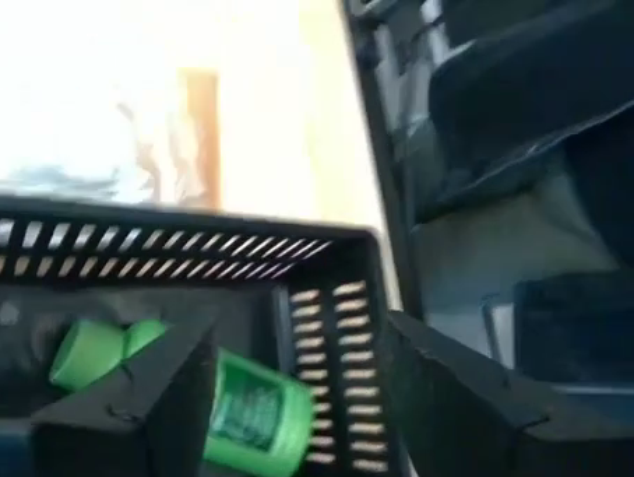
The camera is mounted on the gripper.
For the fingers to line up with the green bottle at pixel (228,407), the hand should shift 2.1 cm left.
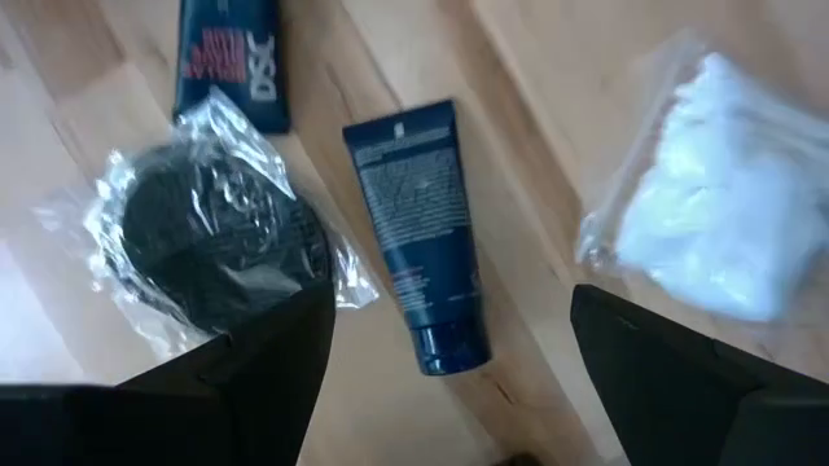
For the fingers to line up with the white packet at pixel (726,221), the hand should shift 10.3 cm right.
